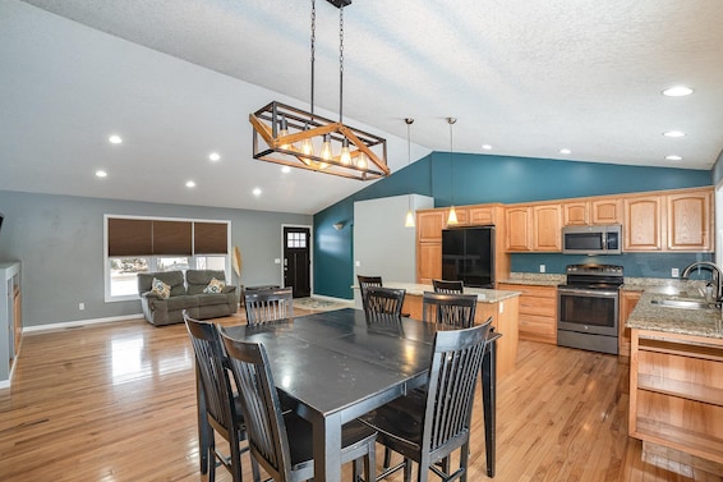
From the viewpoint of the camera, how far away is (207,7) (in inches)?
91.3

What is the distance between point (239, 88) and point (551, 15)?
12.2 feet

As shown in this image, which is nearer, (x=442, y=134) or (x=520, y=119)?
(x=520, y=119)

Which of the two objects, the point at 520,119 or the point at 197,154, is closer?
the point at 520,119

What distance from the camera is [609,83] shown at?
93.4 inches

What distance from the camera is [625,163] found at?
15.9 ft

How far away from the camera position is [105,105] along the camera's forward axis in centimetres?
424

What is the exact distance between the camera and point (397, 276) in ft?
22.8

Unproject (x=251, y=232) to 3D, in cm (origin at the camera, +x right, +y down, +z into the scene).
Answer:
(-270, -20, 865)

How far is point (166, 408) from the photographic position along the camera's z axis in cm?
302

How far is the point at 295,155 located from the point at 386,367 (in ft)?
4.30

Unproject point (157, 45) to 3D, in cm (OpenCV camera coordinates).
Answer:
(-173, -165, 306)

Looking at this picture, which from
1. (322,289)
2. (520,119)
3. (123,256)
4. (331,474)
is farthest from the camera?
(322,289)

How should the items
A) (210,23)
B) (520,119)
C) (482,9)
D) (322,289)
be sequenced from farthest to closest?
(322,289) → (520,119) → (210,23) → (482,9)

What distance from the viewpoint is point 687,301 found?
10.6 ft

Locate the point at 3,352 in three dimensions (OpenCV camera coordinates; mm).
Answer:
(-3536, 1101, 3425)

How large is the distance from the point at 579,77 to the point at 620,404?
2.70 meters

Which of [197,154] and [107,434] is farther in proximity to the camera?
[197,154]

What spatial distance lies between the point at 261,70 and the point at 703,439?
4.34 metres

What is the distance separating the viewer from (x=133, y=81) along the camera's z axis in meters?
3.94

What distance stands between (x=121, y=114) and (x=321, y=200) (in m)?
4.82

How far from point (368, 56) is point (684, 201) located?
165 inches

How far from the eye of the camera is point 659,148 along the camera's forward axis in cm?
376
